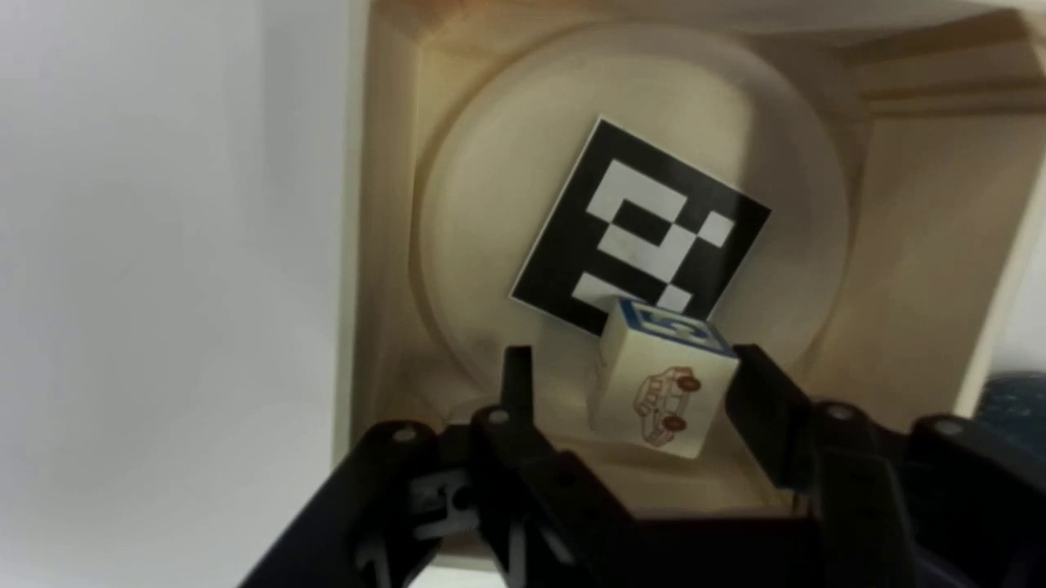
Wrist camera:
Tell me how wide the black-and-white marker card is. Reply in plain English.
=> The black-and-white marker card: about 2.1 inches.
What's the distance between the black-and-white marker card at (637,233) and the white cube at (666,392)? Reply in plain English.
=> Around 1.7 inches.
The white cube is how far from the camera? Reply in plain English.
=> Around 5.5 inches.
